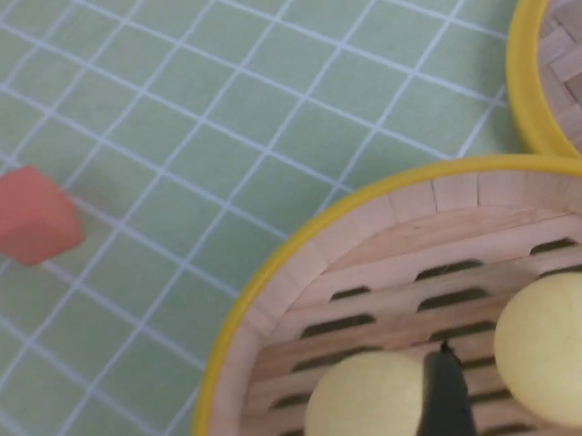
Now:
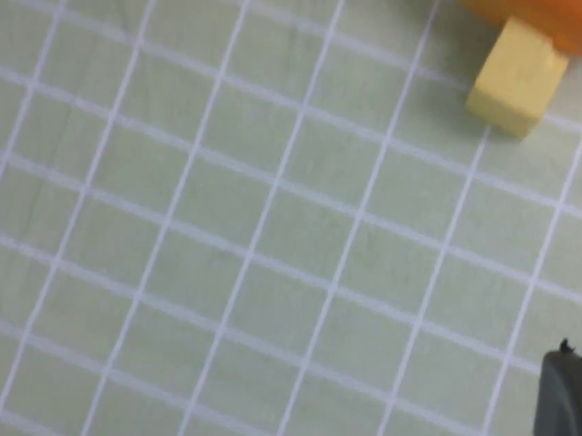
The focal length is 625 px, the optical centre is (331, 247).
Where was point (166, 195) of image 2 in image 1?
out of view
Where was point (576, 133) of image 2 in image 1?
out of view
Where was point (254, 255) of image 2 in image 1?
out of view
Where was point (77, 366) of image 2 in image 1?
out of view
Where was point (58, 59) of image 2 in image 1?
out of view
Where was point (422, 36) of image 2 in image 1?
out of view
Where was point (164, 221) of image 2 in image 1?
out of view
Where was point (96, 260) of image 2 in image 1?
out of view
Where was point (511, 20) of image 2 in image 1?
out of view
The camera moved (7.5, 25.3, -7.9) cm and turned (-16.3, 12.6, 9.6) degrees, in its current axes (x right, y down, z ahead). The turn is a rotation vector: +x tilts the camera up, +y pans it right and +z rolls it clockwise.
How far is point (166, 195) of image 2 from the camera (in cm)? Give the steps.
Same point in image 1: out of view, so can't triangulate
Estimated depth ~ 33.4 cm
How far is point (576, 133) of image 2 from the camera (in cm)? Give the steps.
Same point in image 1: out of view, so can't triangulate
Estimated depth ~ 32.1 cm
